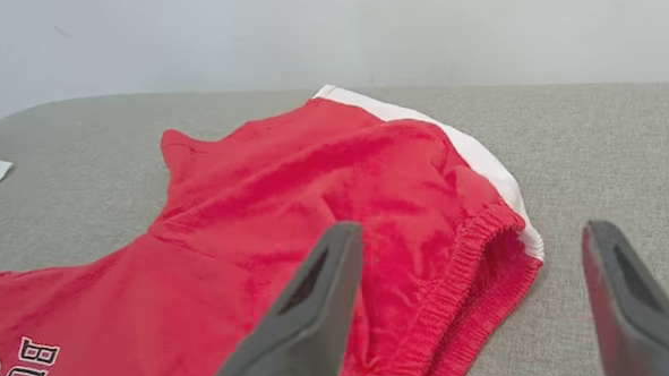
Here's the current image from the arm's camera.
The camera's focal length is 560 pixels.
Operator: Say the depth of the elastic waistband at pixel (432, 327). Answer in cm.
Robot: ~21.8 centimeters
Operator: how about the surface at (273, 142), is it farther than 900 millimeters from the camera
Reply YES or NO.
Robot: NO
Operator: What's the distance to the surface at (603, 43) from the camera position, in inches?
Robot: ~20.7 inches
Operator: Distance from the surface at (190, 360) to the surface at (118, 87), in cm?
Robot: ~71.9 centimeters
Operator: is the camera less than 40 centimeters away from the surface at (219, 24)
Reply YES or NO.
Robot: NO
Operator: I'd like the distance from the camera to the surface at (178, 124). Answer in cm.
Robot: ~51.2 centimeters
